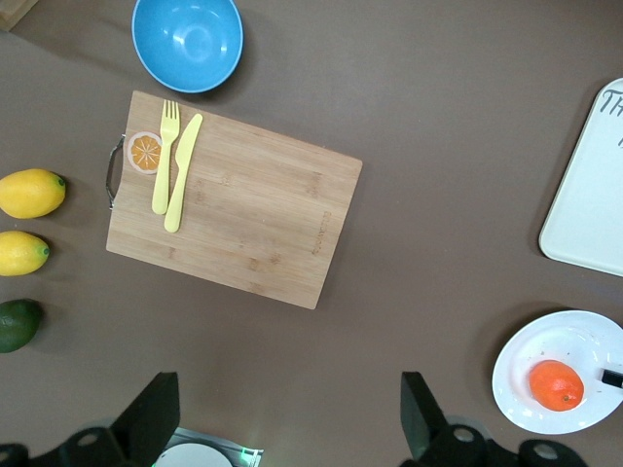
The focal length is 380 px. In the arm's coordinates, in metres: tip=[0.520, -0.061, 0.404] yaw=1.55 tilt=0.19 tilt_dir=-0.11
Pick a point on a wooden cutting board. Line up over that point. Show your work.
Wooden cutting board: at (269, 195)
Where the gripper would land: (311, 204)
Offset right in the picture ≈ -0.061 m
Offset up in the picture ≈ 0.015 m
Picture right, in the arm's axes = (cos(yaw), sin(yaw)) = (cos(1.55), sin(1.55)) = (0.021, 1.000)
Picture up, in the arm's axes = (-sin(yaw), cos(yaw)) = (-1.000, 0.021)
Move = offset right * picture right + offset up * picture up = -0.061 * (0.021, 1.000) + 0.015 * (-1.000, 0.021) = (-0.016, -0.061) m
New position = tip + move = (0.520, -0.061) + (-0.016, -0.061) = (0.504, -0.122) m
Length of the move = sqrt((-0.016)^2 + (-0.061)^2) = 0.063 m
Lined up before moving (within 0.02 m)? 0.063 >= 0.02, so no
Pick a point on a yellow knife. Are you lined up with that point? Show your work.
Yellow knife: at (187, 141)
Where the gripper would land: (311, 204)
Offset right in the picture ≈ -0.172 m
Offset up in the picture ≈ 0.092 m
Picture right, in the arm's axes = (cos(yaw), sin(yaw)) = (cos(1.55), sin(1.55)) = (0.021, 1.000)
Picture up, in the arm's axes = (-sin(yaw), cos(yaw)) = (-1.000, 0.021)
Move = offset right * picture right + offset up * picture up = -0.172 * (0.021, 1.000) + 0.092 * (-1.000, 0.021) = (-0.096, -0.170) m
New position = tip + move = (0.520, -0.061) + (-0.096, -0.170) = (0.424, -0.231) m
Length of the move = sqrt((-0.096)^2 + (-0.170)^2) = 0.195 m
Lined up (within 0.02 m)? 0.195 >= 0.02, so no
